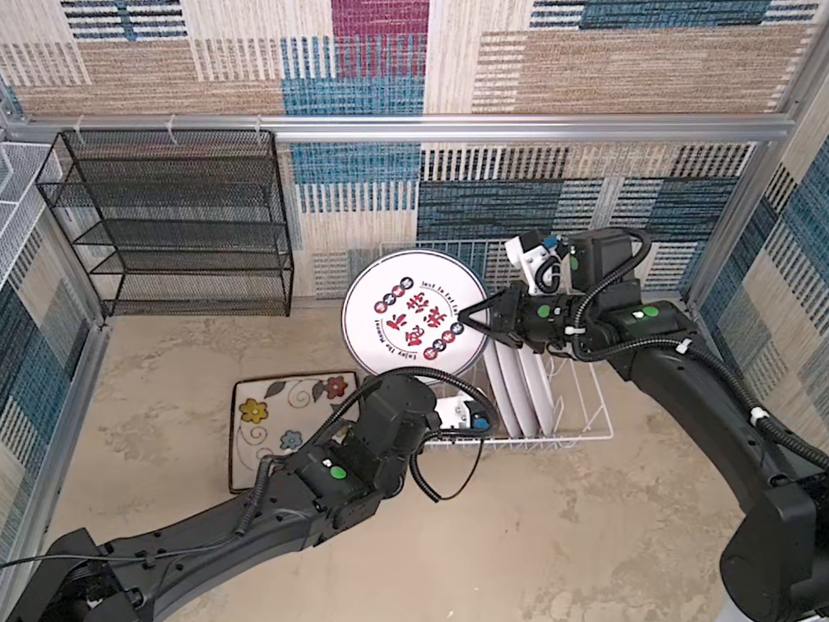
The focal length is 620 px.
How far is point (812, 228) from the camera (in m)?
0.932
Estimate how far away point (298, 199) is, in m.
1.095
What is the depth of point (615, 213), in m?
1.129
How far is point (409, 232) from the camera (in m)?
1.156
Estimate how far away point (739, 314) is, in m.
1.129
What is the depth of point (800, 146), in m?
0.963
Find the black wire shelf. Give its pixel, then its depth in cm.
(175, 223), 112.1 cm
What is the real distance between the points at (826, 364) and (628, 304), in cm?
46.5
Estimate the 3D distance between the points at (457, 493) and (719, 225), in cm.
78.3
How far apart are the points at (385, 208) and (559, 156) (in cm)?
30.6
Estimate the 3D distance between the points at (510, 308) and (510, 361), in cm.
20.2
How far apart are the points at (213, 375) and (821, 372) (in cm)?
98.0
